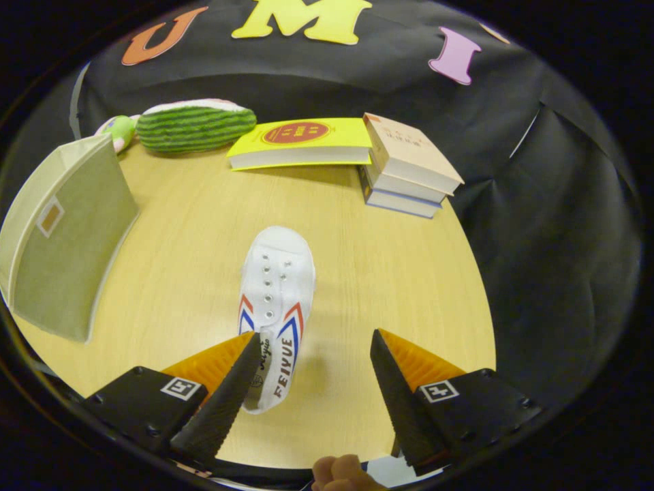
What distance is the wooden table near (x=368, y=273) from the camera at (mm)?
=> 320
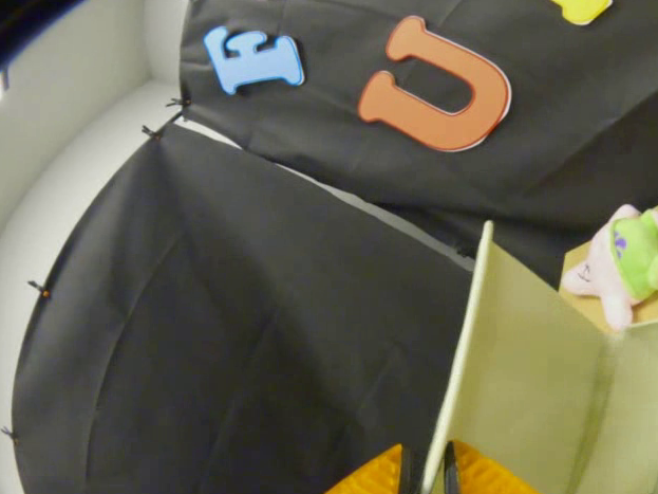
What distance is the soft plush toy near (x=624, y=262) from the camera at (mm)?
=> 341
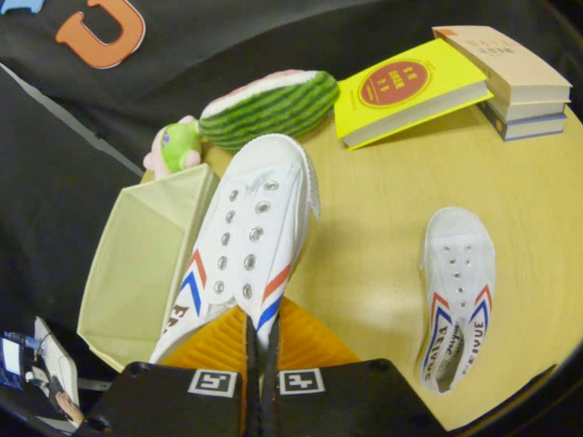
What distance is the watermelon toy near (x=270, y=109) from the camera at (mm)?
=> 385
